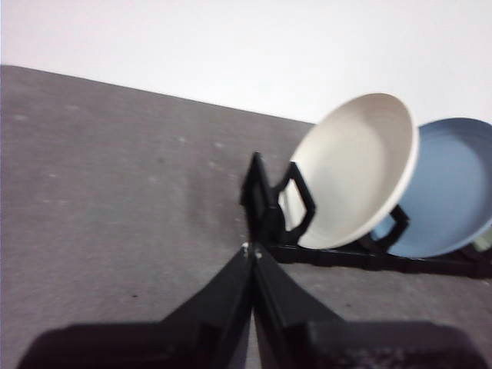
Along the horizontal axis, is the end effector left of the yellow plate at x=354, y=168? Answer yes or no.

yes

Keeping the gripper still, would the rack at x=270, y=211 need to go left to be in line with it? Answer yes or no.

yes

Would the fingertips move past the rack at x=270, y=211 with the gripper advancing 100 mm? Answer yes or no.

no

